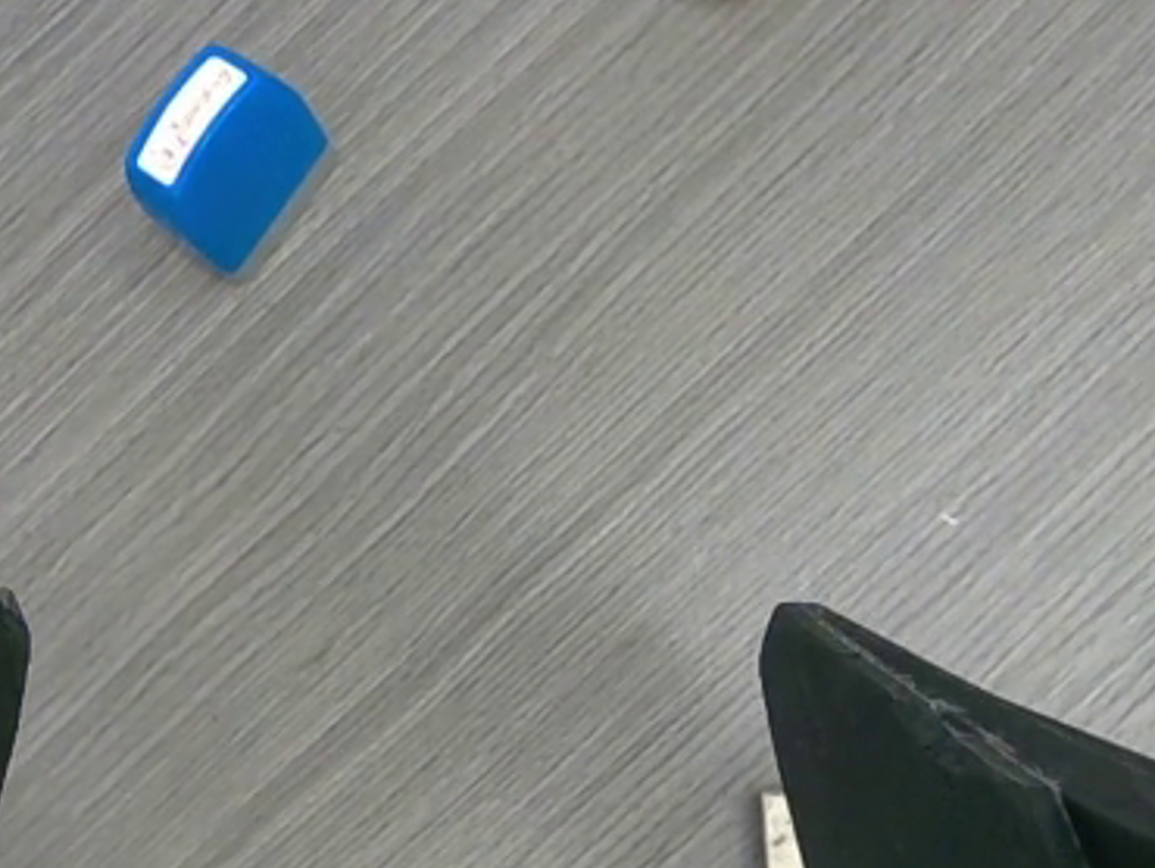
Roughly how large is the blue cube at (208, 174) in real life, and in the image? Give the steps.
Actual span ≈ 4.2 cm
Edges: (168, 231), (280, 77)
Span in pixels = √((280 − 168)² + (231 − 77)²) = 190 px
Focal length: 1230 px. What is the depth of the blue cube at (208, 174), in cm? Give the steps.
Depth = focal length × actual span ÷ span in pixels = 1230 × 4.2 ÷ 190 = 27.2 cm
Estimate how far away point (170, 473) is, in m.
0.31
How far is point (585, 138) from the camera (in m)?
0.30
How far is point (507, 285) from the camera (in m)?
0.30
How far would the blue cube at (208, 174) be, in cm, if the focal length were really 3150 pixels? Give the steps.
Depth = focal length × actual span ÷ span in pixels = 3150 × 4.2 ÷ 190 = 69.6 cm
